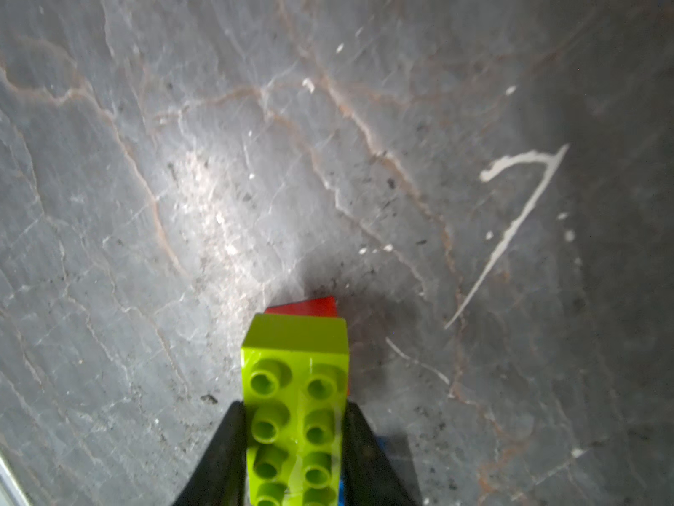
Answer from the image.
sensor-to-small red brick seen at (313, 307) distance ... 115 mm
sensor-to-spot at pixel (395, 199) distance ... 105 mm
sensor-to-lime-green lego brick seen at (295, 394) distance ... 83 mm
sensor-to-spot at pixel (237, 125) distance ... 101 mm
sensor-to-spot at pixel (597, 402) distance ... 123 mm
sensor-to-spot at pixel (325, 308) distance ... 113 mm
